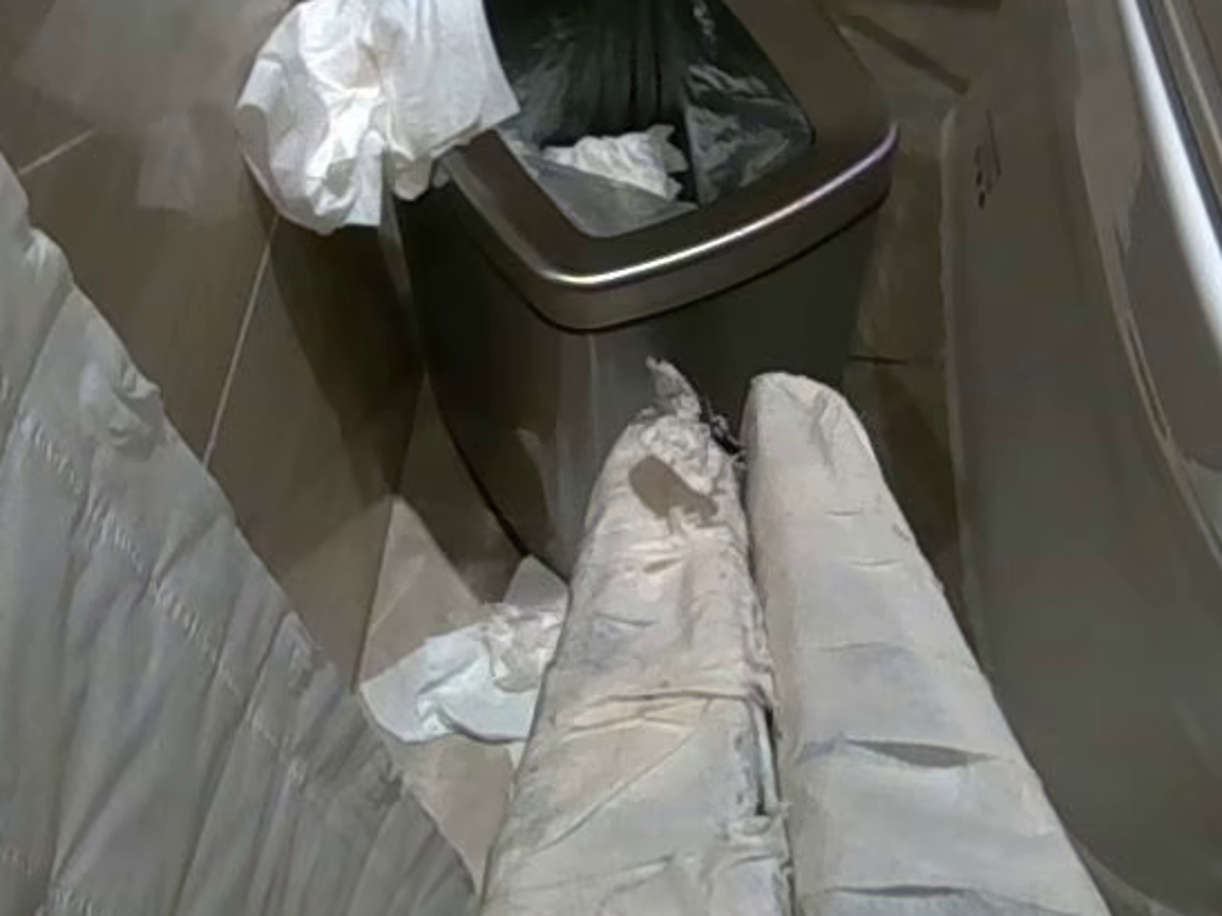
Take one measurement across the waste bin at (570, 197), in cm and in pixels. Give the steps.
Actual span ~ 22.7 cm
Edge pixels: (411, 301), (833, 27)
Apparent span = sqrt((833 - 411)**2 + (301 - 27)**2) = 503 px
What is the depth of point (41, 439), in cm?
20.8
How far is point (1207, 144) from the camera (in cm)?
40.6
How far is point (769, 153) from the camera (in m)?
0.661
